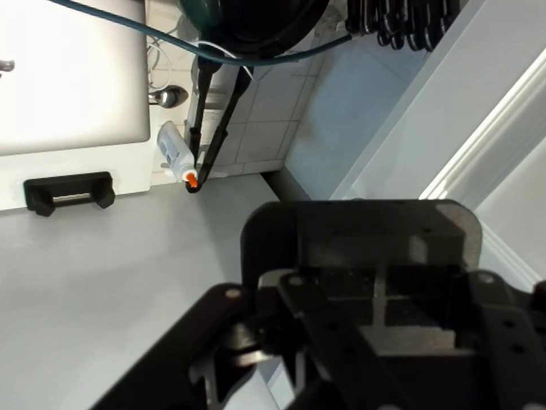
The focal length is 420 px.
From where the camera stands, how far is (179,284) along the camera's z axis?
70.2 centimetres

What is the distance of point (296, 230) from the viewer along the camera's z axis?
14.4cm

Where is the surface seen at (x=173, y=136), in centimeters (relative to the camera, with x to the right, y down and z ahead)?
(-17.2, -11.8, 73.5)

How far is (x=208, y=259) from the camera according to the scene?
0.760 metres

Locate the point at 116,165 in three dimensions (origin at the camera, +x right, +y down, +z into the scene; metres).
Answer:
(-0.271, -0.068, 0.737)

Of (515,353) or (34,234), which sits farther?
(34,234)

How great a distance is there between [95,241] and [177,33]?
0.362 m

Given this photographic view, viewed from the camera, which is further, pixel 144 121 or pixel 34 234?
pixel 34 234

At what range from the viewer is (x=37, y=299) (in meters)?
0.623

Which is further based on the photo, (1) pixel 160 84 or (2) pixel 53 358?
(1) pixel 160 84

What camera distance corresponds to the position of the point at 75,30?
509mm

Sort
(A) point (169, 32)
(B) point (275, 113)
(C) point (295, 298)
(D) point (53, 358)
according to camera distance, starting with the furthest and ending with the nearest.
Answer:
(B) point (275, 113), (A) point (169, 32), (D) point (53, 358), (C) point (295, 298)

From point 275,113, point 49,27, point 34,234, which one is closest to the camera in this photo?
point 49,27

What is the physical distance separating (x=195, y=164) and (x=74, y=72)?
0.270 meters

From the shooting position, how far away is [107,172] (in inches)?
29.01

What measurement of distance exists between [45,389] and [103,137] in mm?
344

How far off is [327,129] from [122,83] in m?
0.423

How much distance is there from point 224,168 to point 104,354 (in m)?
0.442

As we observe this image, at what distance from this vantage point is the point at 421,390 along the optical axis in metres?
0.083

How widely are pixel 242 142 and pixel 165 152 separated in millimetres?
184

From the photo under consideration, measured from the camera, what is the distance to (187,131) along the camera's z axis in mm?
763

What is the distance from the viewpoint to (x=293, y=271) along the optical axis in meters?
0.134

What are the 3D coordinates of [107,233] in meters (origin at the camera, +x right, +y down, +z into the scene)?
(-0.284, 0.049, 0.730)
